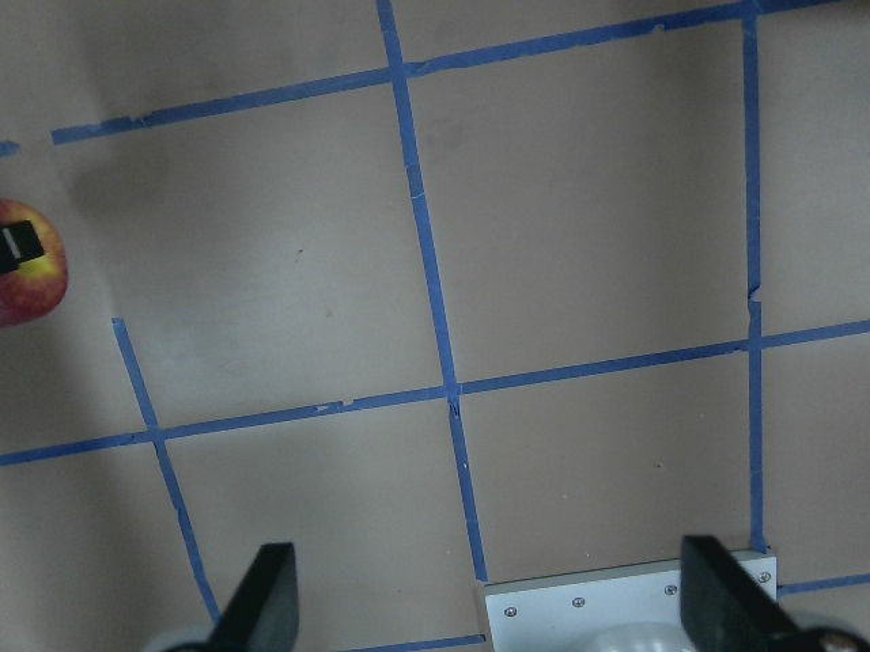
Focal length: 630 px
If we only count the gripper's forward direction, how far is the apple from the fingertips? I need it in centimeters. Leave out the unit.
22.1

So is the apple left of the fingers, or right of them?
left

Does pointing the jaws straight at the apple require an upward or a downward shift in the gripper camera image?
up

